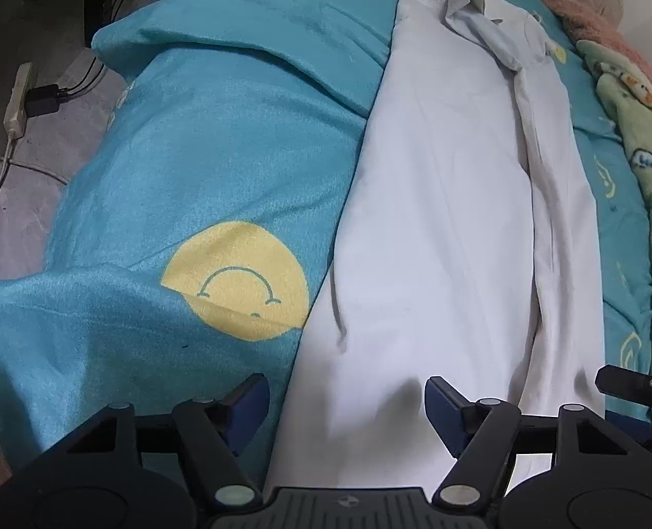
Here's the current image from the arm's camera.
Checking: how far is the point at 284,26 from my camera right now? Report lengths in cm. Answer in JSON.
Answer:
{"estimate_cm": 23.8}
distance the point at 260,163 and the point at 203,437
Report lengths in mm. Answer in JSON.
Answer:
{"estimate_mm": 153}
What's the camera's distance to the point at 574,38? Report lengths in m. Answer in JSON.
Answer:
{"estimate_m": 0.678}
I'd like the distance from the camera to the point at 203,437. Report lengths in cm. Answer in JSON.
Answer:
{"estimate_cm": 8.0}
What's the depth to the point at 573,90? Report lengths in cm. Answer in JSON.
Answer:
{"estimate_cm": 52.5}
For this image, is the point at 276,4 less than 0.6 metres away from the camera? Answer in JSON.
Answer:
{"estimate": true}
